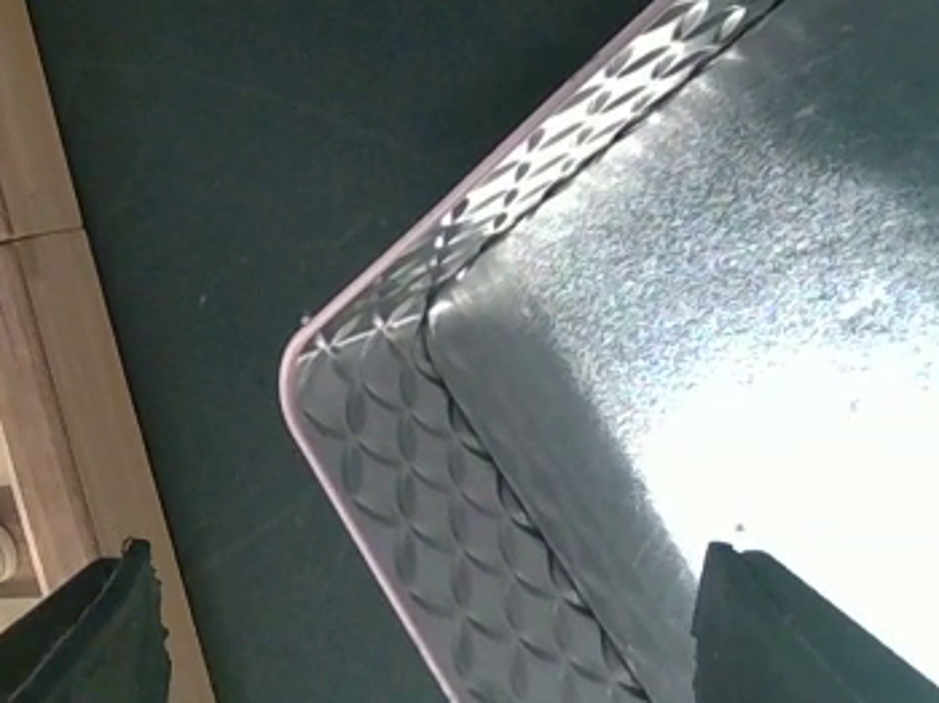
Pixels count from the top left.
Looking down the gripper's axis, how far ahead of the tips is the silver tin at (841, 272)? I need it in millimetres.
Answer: 79 mm.
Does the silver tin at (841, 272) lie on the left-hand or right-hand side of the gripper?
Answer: Right.
